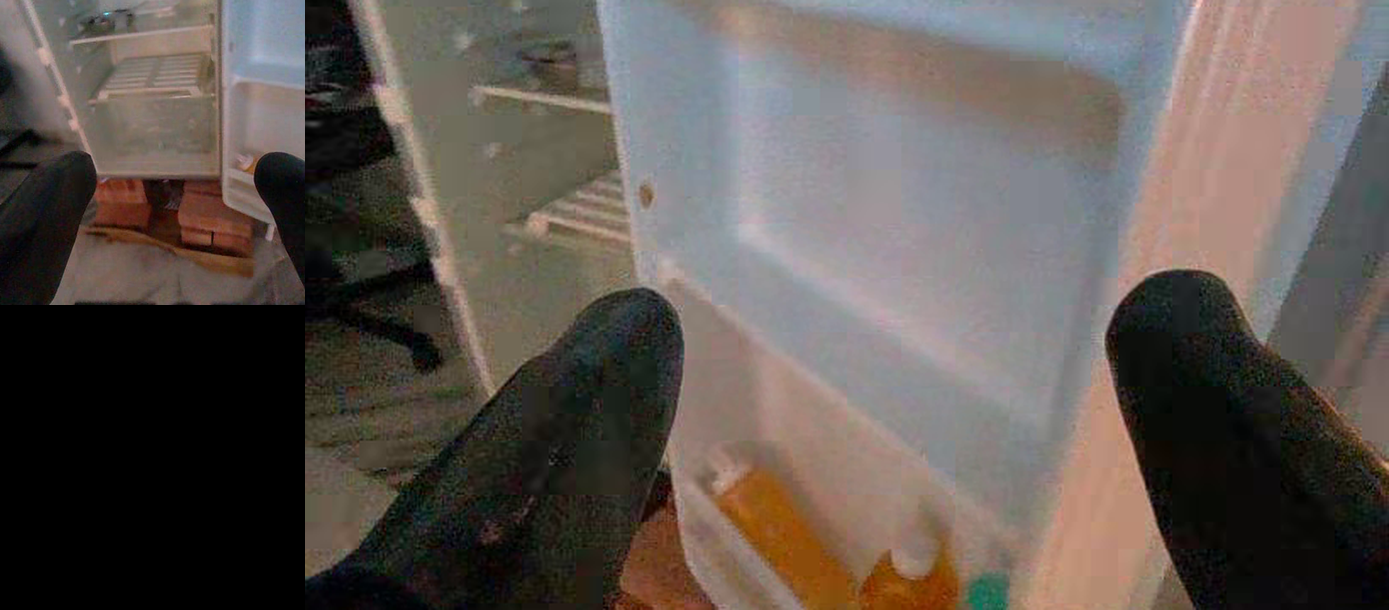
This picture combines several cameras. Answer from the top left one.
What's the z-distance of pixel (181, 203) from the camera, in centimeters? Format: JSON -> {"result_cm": 79.8}
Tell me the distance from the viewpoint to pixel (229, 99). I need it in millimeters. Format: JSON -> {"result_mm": 421}
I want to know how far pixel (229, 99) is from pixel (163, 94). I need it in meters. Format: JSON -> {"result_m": 0.336}
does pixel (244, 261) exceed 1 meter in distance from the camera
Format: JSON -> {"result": false}
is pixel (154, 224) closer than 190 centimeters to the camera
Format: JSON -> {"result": true}
